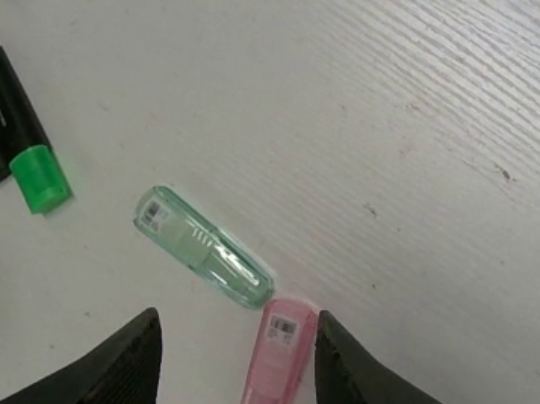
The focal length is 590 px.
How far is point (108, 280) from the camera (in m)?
0.34
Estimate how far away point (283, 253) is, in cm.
30.3
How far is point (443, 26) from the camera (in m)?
0.27
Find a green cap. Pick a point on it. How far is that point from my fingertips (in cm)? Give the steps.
Where the fingertips would meet: pixel (236, 323), depth ≈ 14.9 cm
Green cap: pixel (38, 173), depth ≈ 33.5 cm
Forward = object depth − fingertip depth = 33.5 − 14.9 = 18.6 cm
Right of the fingertips ≈ -12.0 cm
Down from the fingertips ≈ -6.4 cm
Total distance = √(forward² + right² + down²) = √(18.6² + (-12.0)² + (-6.4)²) = 23.0 cm
